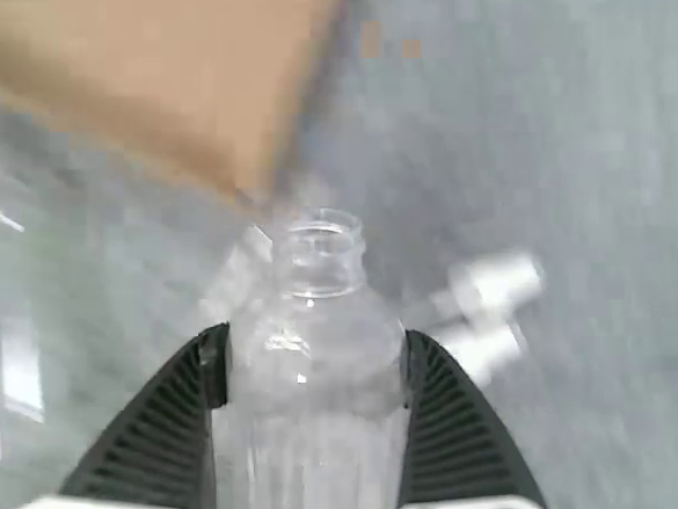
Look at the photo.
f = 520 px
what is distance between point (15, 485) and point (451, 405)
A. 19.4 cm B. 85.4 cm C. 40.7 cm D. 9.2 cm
A
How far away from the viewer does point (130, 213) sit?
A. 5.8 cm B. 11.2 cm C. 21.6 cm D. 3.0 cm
C
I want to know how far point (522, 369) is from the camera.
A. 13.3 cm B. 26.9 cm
B
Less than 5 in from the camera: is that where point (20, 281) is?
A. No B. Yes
A
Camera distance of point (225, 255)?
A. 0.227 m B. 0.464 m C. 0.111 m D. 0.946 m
A
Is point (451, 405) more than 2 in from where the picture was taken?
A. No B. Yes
B
